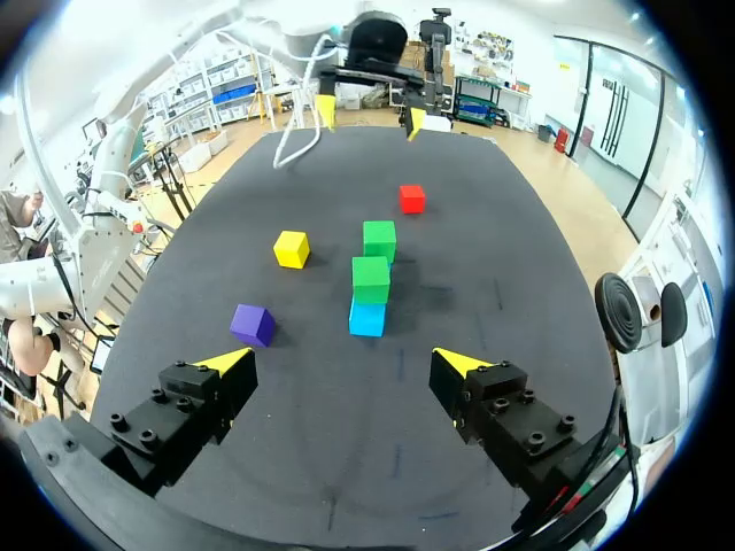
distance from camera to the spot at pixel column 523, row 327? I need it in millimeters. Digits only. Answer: 210
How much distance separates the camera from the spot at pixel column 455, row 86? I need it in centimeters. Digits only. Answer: 272.3
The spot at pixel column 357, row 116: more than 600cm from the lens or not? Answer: nope
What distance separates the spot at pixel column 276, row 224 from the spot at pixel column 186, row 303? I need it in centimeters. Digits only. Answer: 16.9
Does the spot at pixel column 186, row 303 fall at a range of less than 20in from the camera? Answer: yep
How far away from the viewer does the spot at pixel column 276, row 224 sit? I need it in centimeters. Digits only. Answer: 33.7
